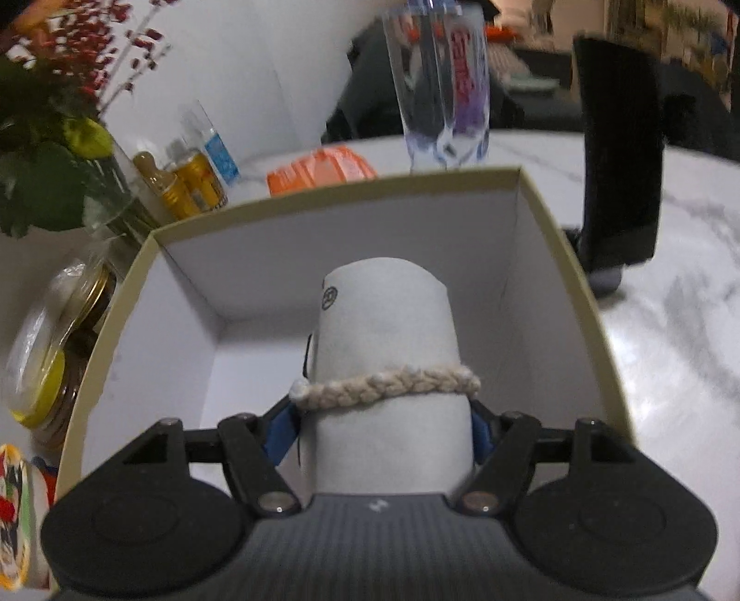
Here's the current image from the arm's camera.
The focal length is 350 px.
What's the range from the camera to the spot at pixel (396, 184)? Reply in plain English. -> About 18.2 centimetres.
Find the depth of the folded shopping bag at (386, 352). Reply in plain English. -> Depth: 12.0 centimetres.
From this vantage point, how far off is the spot at pixel (279, 319)? Reply in plain English. -> Somewhere near 27.8 centimetres.
Say the depth of the open box at (574, 278). Reply in plain English. -> I'd estimate 13.2 centimetres.
